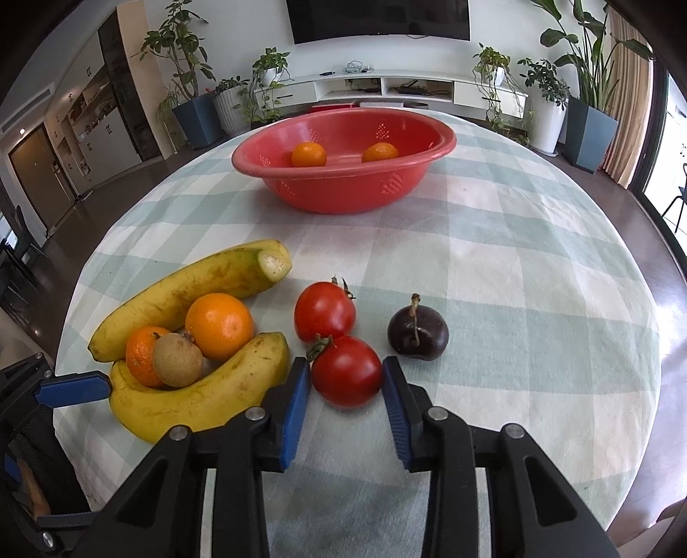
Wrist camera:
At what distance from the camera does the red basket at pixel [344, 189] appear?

16.0 cm

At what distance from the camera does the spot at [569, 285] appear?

13.6 cm

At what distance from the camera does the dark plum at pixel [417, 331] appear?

11.4 cm

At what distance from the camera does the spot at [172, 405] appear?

9.5 cm

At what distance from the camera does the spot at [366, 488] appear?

9.1 cm

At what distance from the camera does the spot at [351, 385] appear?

10.3 cm

